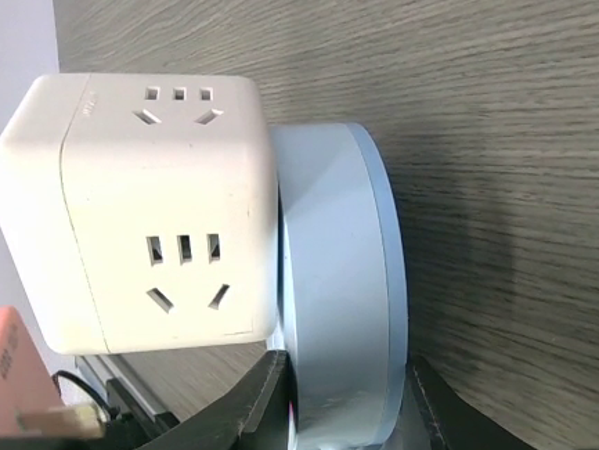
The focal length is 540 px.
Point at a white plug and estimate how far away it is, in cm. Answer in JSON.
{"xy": [133, 180], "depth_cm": 10.7}
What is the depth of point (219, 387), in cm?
33.9
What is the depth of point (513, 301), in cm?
15.4
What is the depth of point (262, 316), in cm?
13.3
